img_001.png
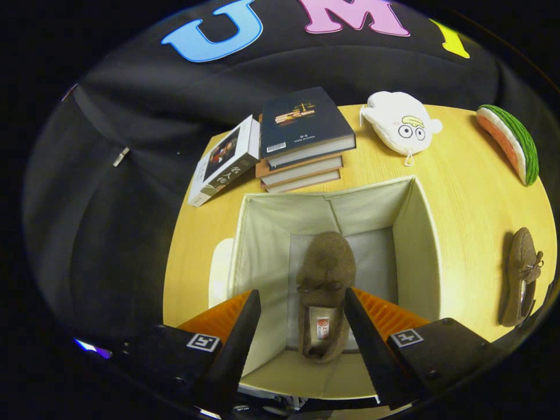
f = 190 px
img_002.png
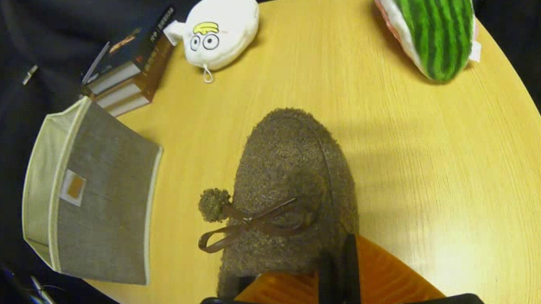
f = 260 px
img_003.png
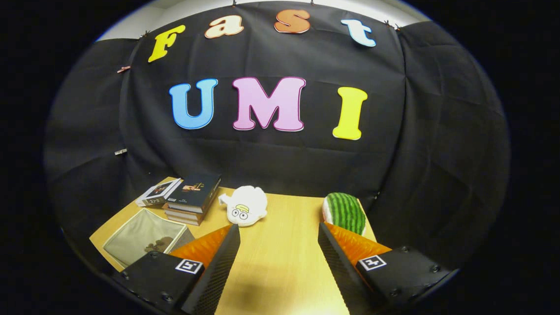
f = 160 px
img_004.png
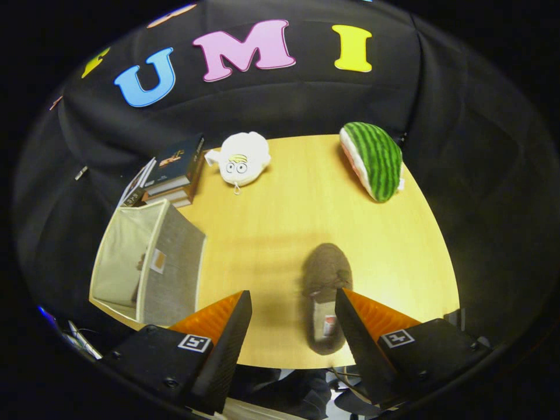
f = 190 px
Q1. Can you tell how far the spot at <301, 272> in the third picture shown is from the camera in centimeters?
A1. 34.3 cm

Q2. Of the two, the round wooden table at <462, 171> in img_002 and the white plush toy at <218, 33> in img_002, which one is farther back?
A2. the white plush toy

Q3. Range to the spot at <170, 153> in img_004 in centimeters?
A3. 57.7 cm

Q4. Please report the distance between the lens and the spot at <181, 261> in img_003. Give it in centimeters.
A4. 6.2 cm

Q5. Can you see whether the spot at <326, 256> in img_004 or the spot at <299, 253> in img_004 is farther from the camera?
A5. the spot at <299, 253> in img_004

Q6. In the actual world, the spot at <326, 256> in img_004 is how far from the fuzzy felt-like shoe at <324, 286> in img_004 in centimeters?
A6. 6.4 cm

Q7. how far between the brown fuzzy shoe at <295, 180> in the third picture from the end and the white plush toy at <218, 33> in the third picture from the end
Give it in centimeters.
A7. 38.9 cm

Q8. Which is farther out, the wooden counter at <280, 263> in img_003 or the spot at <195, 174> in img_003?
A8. the spot at <195, 174> in img_003

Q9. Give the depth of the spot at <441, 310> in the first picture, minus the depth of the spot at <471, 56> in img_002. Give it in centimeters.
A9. -17.2 cm

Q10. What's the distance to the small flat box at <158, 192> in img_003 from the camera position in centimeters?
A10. 56.4 cm

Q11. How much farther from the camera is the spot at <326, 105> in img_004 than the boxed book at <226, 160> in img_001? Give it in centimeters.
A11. 27.7 cm

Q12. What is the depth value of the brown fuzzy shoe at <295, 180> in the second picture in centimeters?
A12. 14.9 cm

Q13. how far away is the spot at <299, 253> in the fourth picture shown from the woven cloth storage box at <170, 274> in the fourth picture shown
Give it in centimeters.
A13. 26.8 cm

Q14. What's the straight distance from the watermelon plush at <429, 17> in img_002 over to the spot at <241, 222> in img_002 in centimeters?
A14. 33.6 cm

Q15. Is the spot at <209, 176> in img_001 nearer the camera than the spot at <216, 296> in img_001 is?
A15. no

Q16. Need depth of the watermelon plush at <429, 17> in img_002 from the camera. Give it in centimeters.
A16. 24.2 cm

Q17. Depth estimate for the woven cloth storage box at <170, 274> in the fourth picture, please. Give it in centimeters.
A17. 29.9 cm

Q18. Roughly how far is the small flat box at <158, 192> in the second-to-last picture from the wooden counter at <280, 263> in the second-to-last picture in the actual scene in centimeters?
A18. 61.2 cm

